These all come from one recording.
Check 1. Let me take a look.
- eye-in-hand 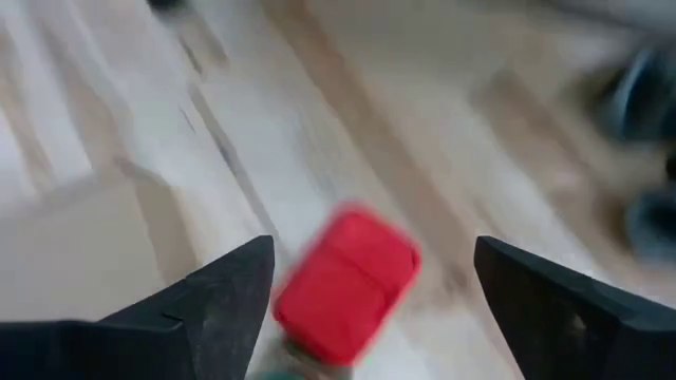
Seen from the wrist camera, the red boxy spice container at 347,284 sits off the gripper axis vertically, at 3.7 centimetres down.
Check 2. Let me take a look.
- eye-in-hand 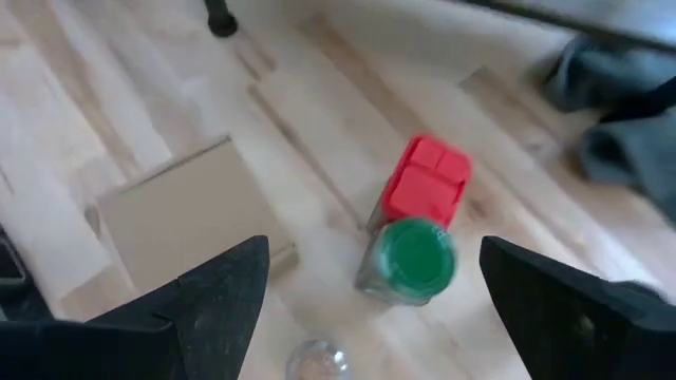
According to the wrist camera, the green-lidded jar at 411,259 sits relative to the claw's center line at 4.3 centimetres down.
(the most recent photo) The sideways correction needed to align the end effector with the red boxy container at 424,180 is 4.2 centimetres to the right.
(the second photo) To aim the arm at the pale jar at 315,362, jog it 2.9 centimetres to the left and 11.9 centimetres down.
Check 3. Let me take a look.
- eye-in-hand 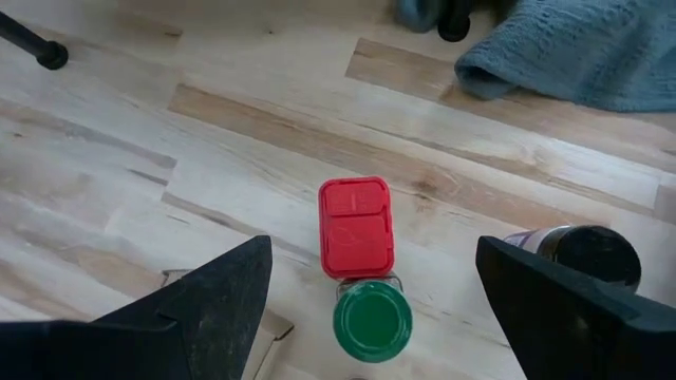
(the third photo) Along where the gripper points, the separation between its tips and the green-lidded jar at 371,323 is 5.7 centimetres.
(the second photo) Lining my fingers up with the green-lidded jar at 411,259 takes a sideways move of 2.5 centimetres to the right.
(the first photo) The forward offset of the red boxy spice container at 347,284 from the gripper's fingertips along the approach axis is 3.3 centimetres.
